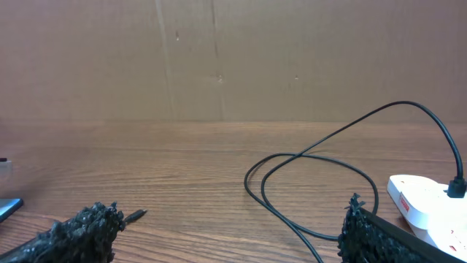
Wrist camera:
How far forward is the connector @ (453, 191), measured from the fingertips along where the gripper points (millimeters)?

The connector @ (453, 191): 137 millimeters.

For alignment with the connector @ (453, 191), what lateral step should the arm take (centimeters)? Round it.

From here, 24 centimeters right.

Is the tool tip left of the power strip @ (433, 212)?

yes

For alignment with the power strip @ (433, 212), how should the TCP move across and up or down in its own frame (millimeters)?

It's 219 millimeters right and 115 millimeters down.

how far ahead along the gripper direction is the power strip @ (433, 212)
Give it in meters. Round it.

0.12 meters from the fingertips.

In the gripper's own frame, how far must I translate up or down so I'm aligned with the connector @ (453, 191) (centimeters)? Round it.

Go 10 centimeters down.

